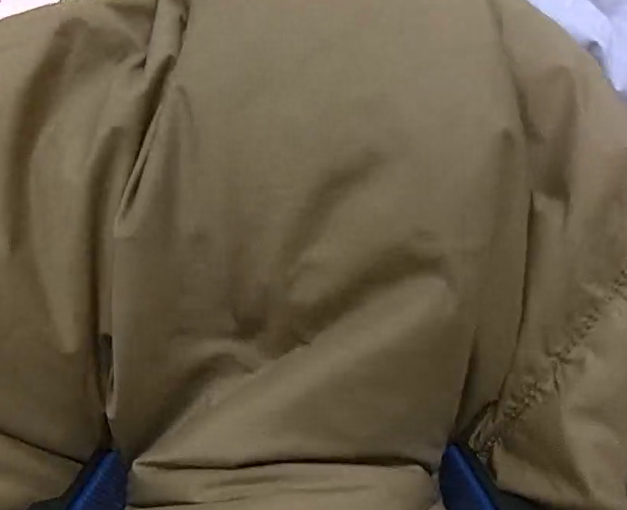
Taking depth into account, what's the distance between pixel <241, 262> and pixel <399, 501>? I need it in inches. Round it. The distance is about 2 in.
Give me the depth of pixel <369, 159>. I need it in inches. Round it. It's about 3 in away.
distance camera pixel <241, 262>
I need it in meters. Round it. Estimated at 0.09 m.
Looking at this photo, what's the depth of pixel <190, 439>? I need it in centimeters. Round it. 8 cm.
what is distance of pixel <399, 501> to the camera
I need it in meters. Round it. It's 0.08 m away.
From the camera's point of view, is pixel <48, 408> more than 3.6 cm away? yes
